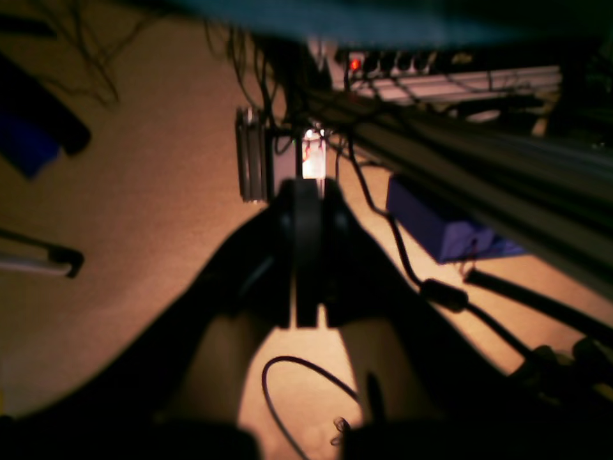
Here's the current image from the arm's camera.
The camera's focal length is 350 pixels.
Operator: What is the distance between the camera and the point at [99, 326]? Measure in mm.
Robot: Estimated at 1006mm.
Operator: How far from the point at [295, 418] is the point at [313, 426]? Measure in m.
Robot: Estimated: 0.094m.
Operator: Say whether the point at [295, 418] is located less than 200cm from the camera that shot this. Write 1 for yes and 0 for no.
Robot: 1
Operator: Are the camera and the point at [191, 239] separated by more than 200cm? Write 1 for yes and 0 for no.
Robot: 0
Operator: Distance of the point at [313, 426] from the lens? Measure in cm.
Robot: I'd estimate 135.6cm.
